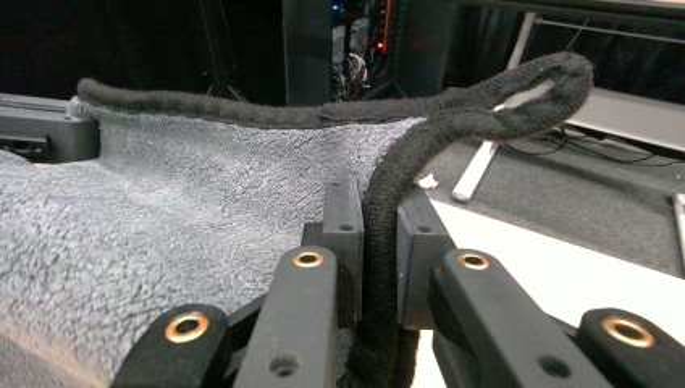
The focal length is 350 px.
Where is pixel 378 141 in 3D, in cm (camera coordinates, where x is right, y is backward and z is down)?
(1.0, -9.8, -1.5)

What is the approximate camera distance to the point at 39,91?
3.550ft

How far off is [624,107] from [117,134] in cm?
155.1

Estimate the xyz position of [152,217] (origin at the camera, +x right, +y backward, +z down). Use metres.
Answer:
(-0.066, -0.123, 0.008)

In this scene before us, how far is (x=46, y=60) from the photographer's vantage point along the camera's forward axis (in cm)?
106.0

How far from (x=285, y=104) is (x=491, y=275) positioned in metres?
1.48

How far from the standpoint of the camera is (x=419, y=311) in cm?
8.0

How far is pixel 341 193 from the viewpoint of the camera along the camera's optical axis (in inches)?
3.68

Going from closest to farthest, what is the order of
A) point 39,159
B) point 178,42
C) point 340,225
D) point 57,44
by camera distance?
point 340,225 < point 39,159 < point 57,44 < point 178,42

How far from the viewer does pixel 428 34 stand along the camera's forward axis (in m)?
1.45

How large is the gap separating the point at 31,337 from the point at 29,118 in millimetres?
110

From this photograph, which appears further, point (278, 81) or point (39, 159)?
point (278, 81)

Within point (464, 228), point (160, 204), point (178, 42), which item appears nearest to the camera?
point (160, 204)

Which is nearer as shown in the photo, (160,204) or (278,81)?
(160,204)

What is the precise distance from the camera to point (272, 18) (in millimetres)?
1253

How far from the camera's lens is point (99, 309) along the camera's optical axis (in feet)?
0.29

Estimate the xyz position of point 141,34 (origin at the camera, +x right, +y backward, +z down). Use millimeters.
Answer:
(-694, -1206, -550)

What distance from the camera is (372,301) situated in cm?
8.8

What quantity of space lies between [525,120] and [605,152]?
1.92 m

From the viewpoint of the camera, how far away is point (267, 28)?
50.70 inches

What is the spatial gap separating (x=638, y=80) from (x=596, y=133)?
0.27 m

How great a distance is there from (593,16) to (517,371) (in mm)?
928

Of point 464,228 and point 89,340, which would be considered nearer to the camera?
point 89,340
